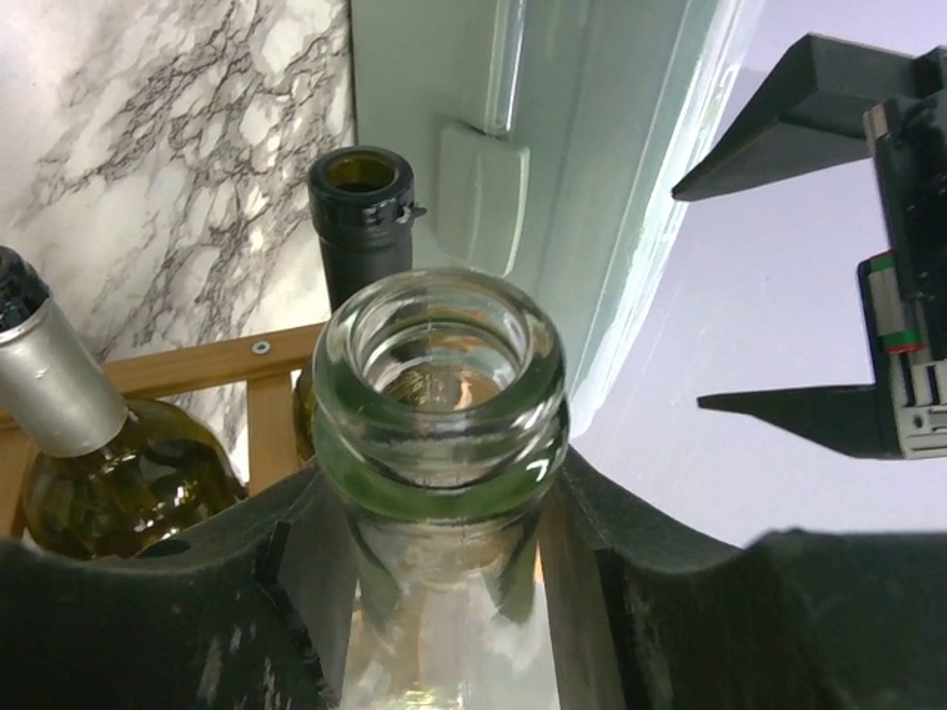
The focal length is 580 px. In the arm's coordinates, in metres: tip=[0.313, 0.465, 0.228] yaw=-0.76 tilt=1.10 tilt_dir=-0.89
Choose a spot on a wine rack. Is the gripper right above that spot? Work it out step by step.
Wine rack: pixel (261, 361)
Where the gripper would land: left of the image
Gap right in the image ≈ 0.026 m
Gap up in the image ≈ -0.077 m
Image right, in the arm's axes = (cos(yaw), sin(yaw)) = (cos(-0.76), sin(-0.76)) = (0.725, -0.689)
Image up, in the arm's axes = (-sin(yaw), cos(yaw)) = (0.689, 0.725)
Move = gap right × image right + gap up × image up = 0.026 × (0.725, -0.689) + (-0.077) × (0.689, 0.725) = (-0.034, -0.074) m
New position = tip + move = (0.313, 0.465) + (-0.034, -0.074) = (0.279, 0.391) m
Distance to move = √((-0.034)² + (-0.074)²) = 0.081 m
Lined up (within 0.02 m)? 0.081 ≥ 0.02, so no
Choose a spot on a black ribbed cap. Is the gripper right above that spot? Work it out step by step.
Black ribbed cap: pixel (24, 292)
Where the gripper would land: left of the image
Gap right in the image ≈ -0.021 m (measured in the arm's xy plane; from this camera angle, the point appears right of the landing spot)
Gap up in the image ≈ 0.016 m
Image right, in the arm's axes = (cos(yaw), sin(yaw)) = (cos(-0.76), sin(-0.76)) = (0.725, -0.689)
Image up, in the arm's axes = (-sin(yaw), cos(yaw)) = (0.689, 0.725)
Move = gap right × image right + gap up × image up = -0.021 × (0.725, -0.689) + 0.016 × (0.689, 0.725) = (-0.004, 0.026) m
New position = tip + move = (0.313, 0.465) + (-0.004, 0.026) = (0.309, 0.491) m
Distance to move = √((-0.004)² + 0.026²) = 0.026 m
Lined up (within 0.02 m)? 0.026 ≥ 0.02, so no
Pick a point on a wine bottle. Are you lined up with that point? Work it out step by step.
Wine bottle: pixel (363, 207)
Where the gripper would land: left of the image
Gap right in the image ≈ 0.035 m
Gap up in the image ≈ 0.031 m
Image right, in the arm's axes = (cos(yaw), sin(yaw)) = (cos(-0.76), sin(-0.76)) = (0.725, -0.689)
Image up, in the arm's axes = (-sin(yaw), cos(yaw)) = (0.689, 0.725)
Move = gap right × image right + gap up × image up = 0.035 × (0.725, -0.689) + 0.031 × (0.689, 0.725) = (0.047, -0.002) m
New position = tip + move = (0.313, 0.465) + (0.047, -0.002) = (0.360, 0.463) m
Distance to move = √(0.047² + (-0.002)²) = 0.047 m
Lined up (within 0.02 m)? 0.047 ≥ 0.02, so no
